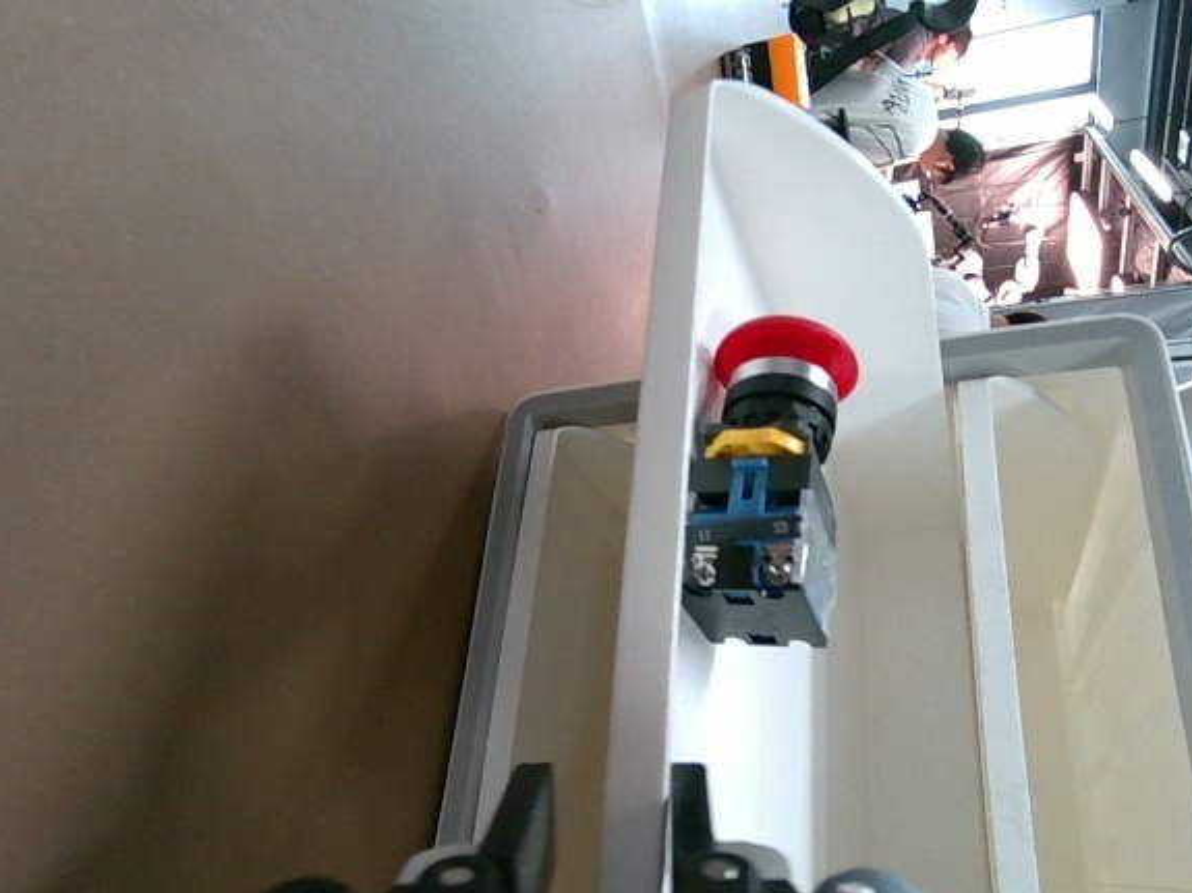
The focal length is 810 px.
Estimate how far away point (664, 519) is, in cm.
17.4
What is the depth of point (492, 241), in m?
0.39
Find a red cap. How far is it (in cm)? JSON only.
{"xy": [778, 336], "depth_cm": 22.3}
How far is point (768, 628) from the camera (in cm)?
20.8
